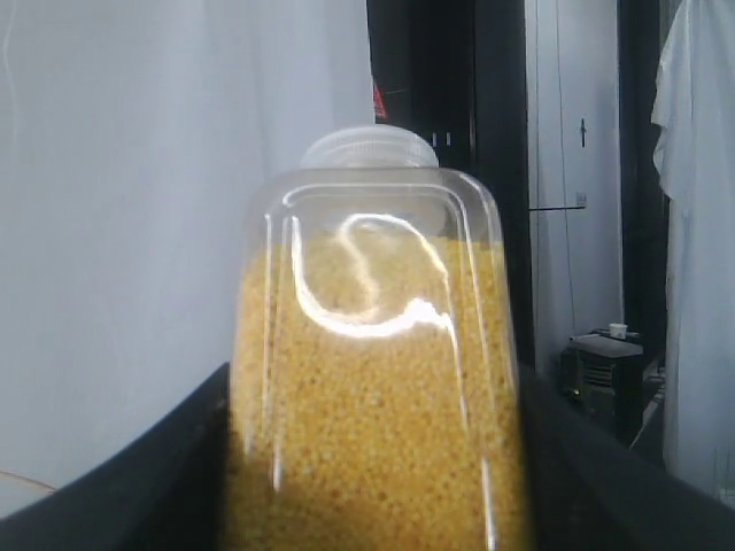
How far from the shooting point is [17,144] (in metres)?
0.441

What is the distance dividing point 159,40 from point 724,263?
1.866 meters

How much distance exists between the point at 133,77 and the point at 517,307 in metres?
1.931

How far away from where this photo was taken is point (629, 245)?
3328mm

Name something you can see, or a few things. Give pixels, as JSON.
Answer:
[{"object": "bottle", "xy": [373, 346]}]

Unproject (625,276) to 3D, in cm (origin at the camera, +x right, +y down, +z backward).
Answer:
(151.4, 15.2, -332.3)

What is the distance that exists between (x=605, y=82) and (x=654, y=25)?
1.595 feet

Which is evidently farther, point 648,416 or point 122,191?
point 648,416

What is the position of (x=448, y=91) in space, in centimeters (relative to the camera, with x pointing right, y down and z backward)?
(33.5, -64.5, -229.9)

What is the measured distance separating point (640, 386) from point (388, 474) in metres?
2.678

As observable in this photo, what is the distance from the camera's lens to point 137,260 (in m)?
0.517

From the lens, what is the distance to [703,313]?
1.857 metres

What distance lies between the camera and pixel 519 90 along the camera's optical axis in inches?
86.03

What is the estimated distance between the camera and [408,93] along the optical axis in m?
2.384

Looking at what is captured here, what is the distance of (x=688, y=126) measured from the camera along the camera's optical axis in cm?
186.6

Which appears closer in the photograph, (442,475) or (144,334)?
(442,475)

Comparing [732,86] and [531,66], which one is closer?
[732,86]

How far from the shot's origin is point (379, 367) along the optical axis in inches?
3.50
